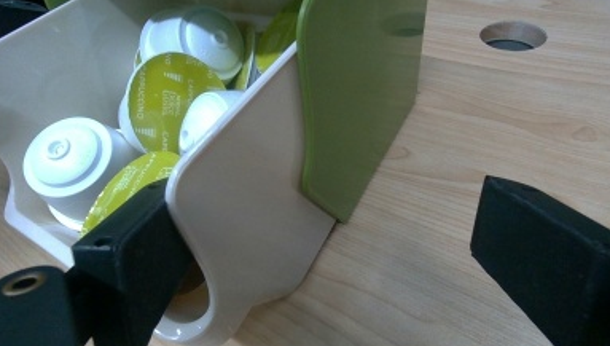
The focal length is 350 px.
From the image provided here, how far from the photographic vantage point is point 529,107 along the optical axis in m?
0.237

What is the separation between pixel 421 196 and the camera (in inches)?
7.94

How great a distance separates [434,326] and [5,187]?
31.4 cm

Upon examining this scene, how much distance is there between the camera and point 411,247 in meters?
0.181

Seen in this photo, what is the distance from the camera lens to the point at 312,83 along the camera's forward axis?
11.2 centimetres

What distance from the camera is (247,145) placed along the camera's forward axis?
0.086 m

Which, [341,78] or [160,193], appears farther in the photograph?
[341,78]

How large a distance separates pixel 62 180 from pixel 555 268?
0.168 meters

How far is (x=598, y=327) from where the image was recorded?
6.3 cm

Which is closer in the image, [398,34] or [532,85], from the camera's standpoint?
[398,34]

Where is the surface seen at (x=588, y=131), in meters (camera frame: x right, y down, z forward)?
(0.175, -0.025, 0.216)

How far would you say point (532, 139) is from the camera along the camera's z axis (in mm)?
218

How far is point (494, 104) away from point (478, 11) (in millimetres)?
140

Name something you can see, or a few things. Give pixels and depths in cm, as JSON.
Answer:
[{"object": "drawer", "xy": [241, 219], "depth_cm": 9.4}]

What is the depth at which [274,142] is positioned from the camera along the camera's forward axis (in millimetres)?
96

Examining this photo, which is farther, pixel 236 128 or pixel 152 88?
pixel 152 88

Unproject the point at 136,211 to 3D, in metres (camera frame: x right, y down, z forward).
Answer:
(-0.034, 0.008, 0.068)

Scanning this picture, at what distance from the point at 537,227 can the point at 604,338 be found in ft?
0.072
